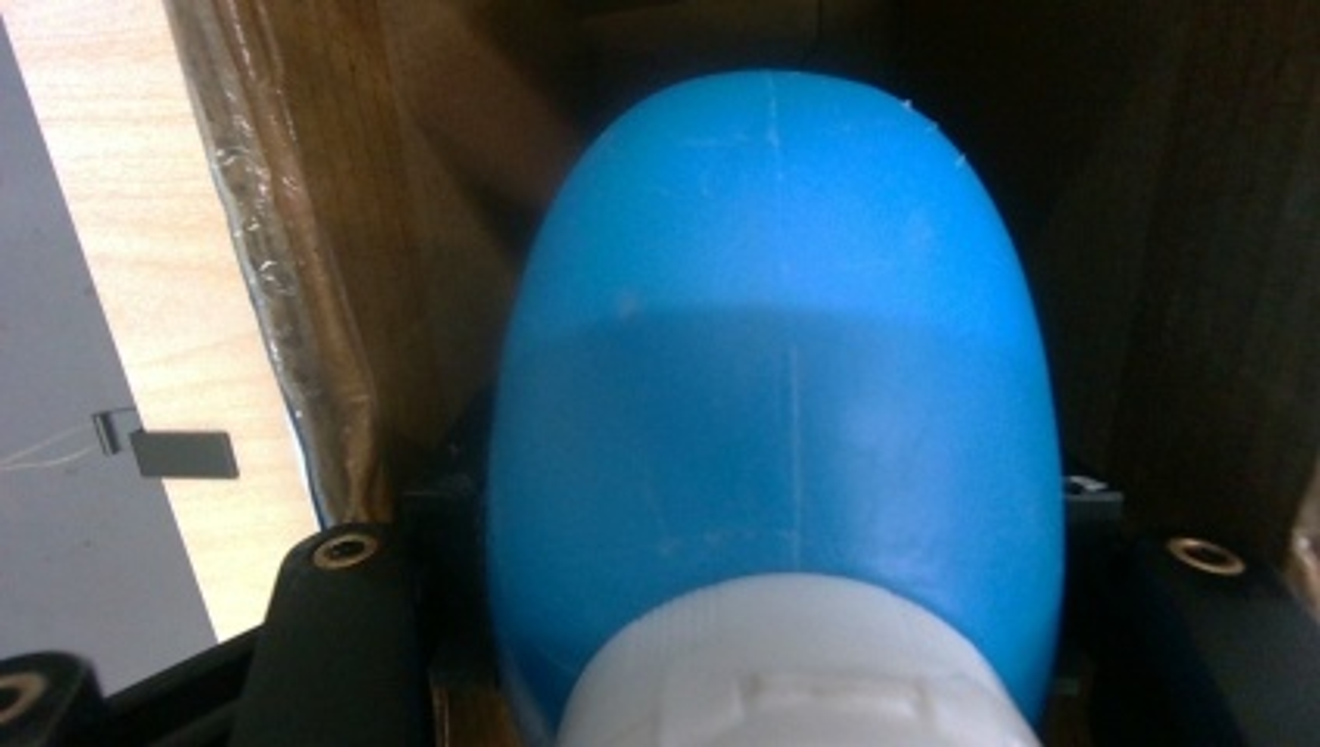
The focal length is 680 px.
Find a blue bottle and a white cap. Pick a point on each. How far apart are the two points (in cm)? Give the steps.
Blue bottle: at (779, 387), depth ≈ 6.3 cm
White cap: at (779, 680), depth ≈ 5.0 cm
Offset across the image ≈ 2.2 cm
Depth offset = 6.3 − 5.0 = 1.3 cm
Straight-line distance = √(offset across the image² + depth offset²) = √(2.2² + 1.3²) = 2.6 cm
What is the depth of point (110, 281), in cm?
26.0
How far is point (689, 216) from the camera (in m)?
0.068
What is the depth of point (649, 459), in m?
0.064
